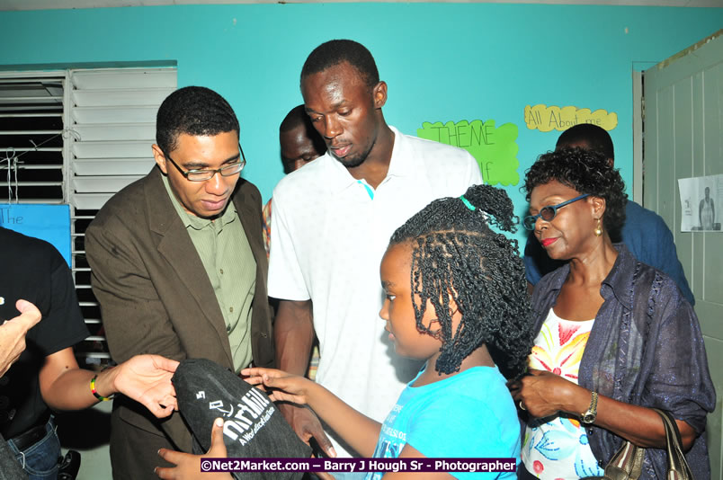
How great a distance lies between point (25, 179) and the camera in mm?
4000

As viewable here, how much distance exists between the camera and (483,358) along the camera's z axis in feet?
4.33

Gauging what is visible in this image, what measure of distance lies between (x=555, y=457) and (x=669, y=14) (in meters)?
3.70

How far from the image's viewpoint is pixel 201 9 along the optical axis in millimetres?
3682

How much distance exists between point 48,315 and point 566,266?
2175mm

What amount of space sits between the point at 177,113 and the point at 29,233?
108 inches

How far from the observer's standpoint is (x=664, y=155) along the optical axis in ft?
11.3

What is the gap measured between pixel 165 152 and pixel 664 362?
6.83ft

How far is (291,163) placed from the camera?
3.05 m

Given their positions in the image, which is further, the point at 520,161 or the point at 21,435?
the point at 520,161

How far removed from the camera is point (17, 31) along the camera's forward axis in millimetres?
3775

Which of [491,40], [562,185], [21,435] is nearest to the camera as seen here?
[21,435]

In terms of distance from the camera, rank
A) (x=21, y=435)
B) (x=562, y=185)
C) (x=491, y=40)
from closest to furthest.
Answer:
(x=21, y=435) → (x=562, y=185) → (x=491, y=40)

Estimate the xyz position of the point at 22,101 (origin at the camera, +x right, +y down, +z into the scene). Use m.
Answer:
(-3.02, -1.24, 4.09)

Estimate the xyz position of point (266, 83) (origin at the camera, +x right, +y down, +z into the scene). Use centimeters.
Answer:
(-77, -127, 371)

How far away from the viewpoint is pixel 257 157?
3746 millimetres

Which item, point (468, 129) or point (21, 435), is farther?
point (468, 129)

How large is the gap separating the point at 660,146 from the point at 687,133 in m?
0.33

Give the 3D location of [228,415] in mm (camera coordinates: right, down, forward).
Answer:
(-382, 506, 1319)

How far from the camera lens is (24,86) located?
159 inches

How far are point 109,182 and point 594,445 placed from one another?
4001mm

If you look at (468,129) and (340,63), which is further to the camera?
(468,129)

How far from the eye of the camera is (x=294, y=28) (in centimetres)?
367
